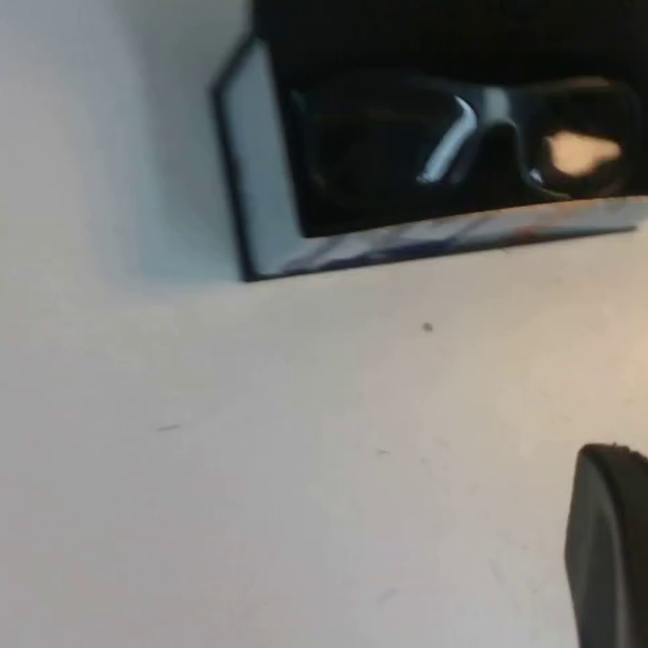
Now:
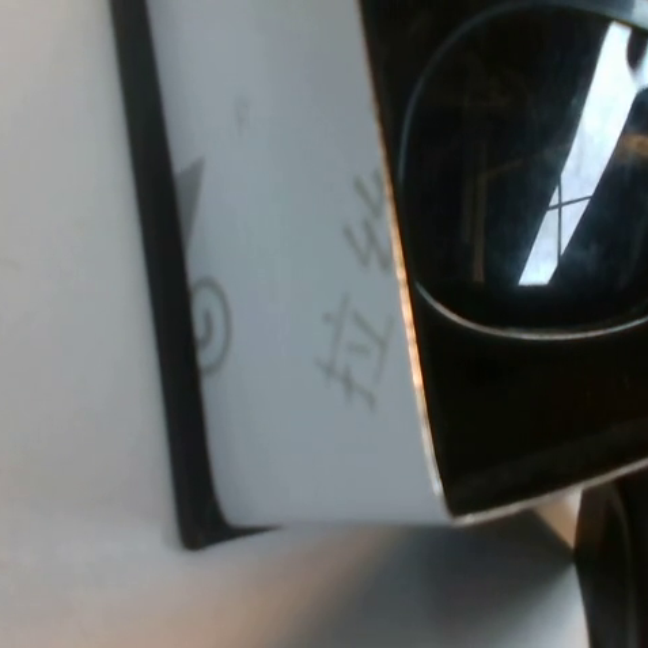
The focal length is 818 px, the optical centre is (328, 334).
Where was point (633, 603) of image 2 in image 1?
on the gripper
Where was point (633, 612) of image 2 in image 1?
on the gripper
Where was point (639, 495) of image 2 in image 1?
on the gripper
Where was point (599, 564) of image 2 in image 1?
on the gripper
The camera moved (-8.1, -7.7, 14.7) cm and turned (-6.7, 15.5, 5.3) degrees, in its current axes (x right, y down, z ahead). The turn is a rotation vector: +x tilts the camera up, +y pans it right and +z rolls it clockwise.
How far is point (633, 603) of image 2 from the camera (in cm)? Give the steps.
Match in image 1: it moves with the camera, so can't triangulate
Depth by eye ≈ 7.4 cm
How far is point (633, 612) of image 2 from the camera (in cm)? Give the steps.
Match in image 1: it moves with the camera, so can't triangulate
Depth by eye ≈ 7.2 cm
